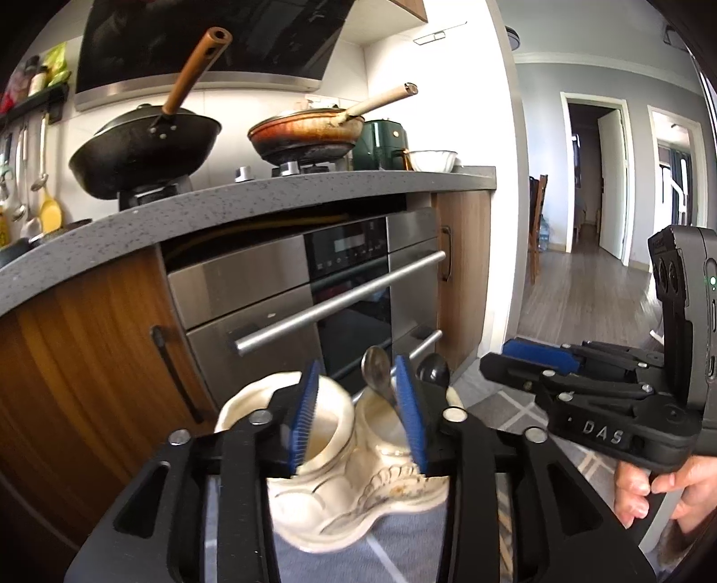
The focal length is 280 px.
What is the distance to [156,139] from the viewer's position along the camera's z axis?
312mm

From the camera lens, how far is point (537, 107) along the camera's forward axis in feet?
7.346

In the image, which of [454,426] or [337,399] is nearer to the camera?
[454,426]

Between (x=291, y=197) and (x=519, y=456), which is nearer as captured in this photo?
(x=519, y=456)

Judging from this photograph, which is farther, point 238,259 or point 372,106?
point 372,106

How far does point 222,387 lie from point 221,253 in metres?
0.187

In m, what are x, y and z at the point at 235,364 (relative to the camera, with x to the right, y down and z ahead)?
(-0.174, 0.102, 0.354)

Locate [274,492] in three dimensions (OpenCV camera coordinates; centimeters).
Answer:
(-4.7, 11.1, 11.8)

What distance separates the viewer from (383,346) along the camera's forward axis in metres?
0.604

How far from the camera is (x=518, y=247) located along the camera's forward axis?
0.945 metres

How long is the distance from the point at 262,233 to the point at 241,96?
73.0cm

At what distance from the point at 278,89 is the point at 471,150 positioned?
0.771 metres

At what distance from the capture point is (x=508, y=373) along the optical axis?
5.51 inches

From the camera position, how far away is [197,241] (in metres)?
0.333

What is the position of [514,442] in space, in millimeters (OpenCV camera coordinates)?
(47, 45, 64)

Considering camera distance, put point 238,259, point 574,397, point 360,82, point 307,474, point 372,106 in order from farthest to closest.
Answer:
point 360,82, point 372,106, point 238,259, point 307,474, point 574,397

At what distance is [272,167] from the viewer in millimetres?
898

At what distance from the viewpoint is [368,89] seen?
3.602 ft

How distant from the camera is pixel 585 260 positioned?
242.1cm

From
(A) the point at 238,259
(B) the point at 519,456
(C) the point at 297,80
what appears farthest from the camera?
(C) the point at 297,80

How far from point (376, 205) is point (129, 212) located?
0.473 m

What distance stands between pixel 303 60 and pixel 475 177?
737 millimetres

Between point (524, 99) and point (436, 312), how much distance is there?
11.099 feet
